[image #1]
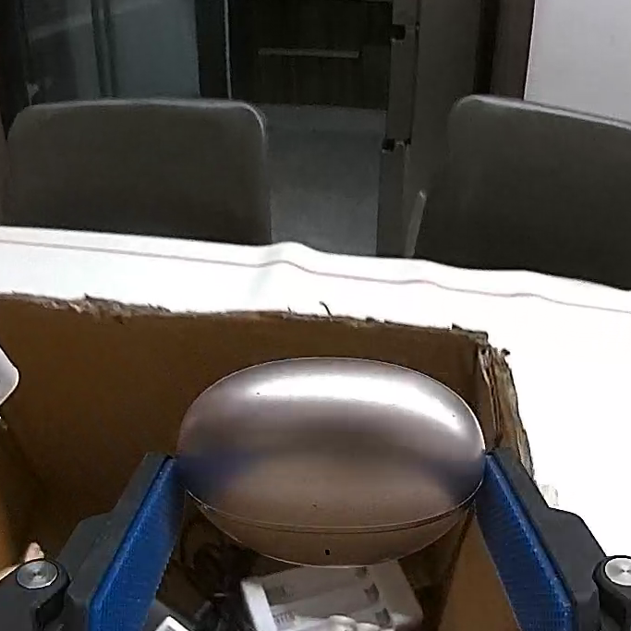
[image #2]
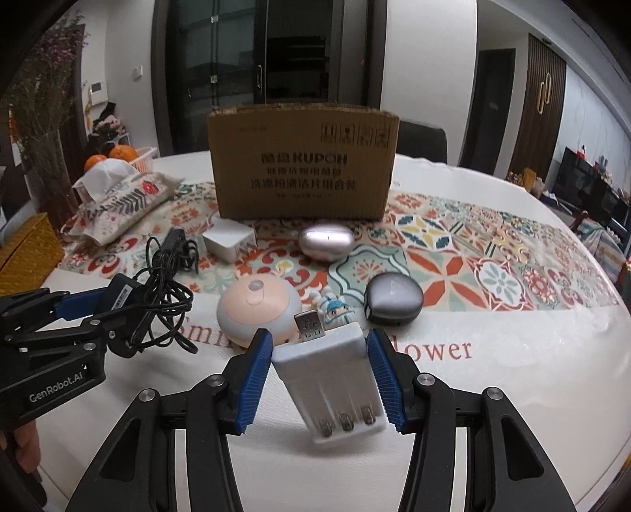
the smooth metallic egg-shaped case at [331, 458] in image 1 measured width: 6 centimetres
